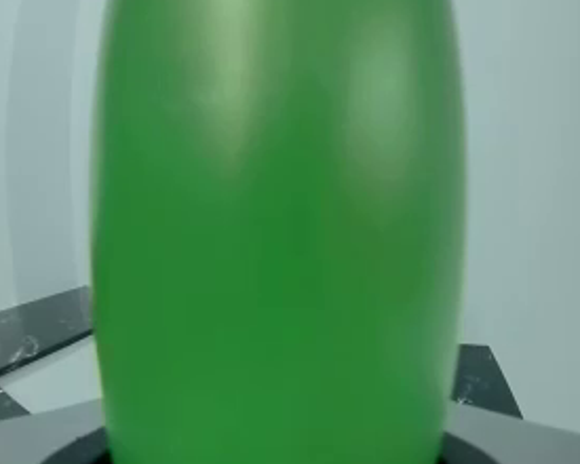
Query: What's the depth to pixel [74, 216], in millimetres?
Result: 799 millimetres
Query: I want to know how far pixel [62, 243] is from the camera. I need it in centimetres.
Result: 76.9 centimetres
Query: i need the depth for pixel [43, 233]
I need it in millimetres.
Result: 715 millimetres
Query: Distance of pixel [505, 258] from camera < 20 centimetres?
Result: no
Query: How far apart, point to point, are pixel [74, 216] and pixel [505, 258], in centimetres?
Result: 102.9 centimetres
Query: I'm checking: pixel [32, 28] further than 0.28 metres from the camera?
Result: yes
